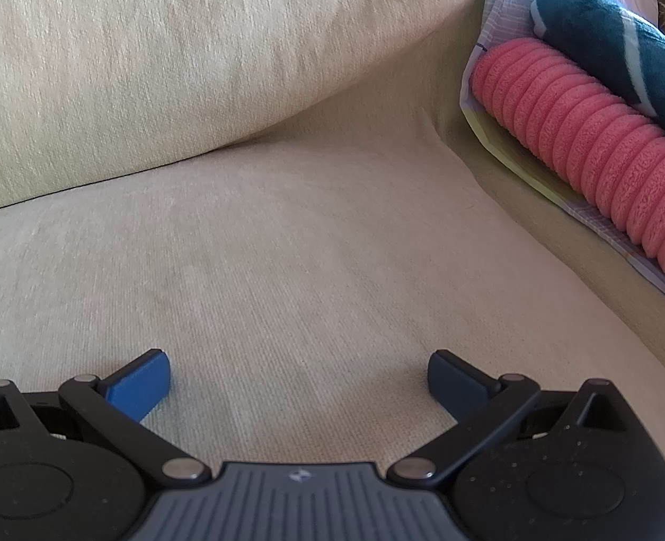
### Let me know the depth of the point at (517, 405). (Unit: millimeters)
69 millimeters.

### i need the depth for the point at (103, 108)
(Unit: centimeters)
17.3 centimeters.

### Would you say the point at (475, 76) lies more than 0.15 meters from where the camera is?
Yep.

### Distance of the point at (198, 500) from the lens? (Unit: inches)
1.7 inches.

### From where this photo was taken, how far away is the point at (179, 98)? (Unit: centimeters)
20.1 centimeters.

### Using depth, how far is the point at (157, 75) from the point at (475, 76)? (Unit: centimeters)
33.4 centimeters.

